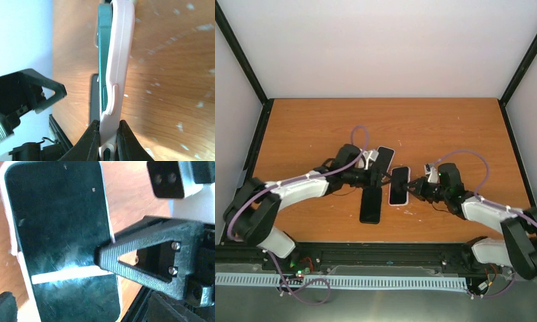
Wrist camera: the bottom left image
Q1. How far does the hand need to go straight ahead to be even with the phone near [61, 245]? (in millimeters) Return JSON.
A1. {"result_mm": 57}

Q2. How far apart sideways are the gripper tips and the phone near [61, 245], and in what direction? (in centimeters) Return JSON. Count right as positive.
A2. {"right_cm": -1.6}

